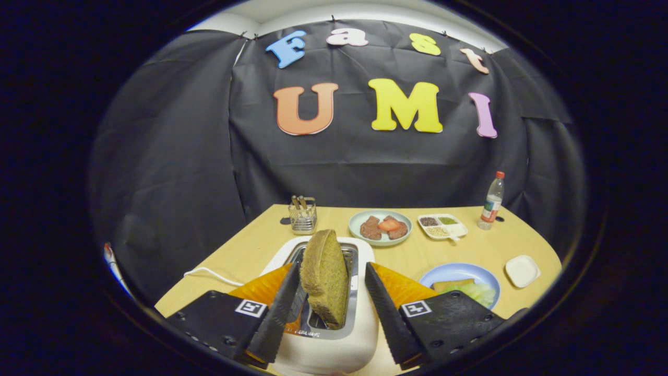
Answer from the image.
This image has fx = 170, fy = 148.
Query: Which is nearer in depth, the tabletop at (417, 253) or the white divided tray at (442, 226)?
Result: The tabletop.
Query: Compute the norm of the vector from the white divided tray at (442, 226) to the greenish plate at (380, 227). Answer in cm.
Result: Approx. 22.0 centimeters.
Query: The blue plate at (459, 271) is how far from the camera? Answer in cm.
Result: Approx. 25.6 centimeters.
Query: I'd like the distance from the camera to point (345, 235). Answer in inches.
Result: Approx. 19.2 inches.
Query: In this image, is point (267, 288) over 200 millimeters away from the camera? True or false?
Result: False.
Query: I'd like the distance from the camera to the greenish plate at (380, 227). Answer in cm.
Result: Approx. 49.1 centimeters.
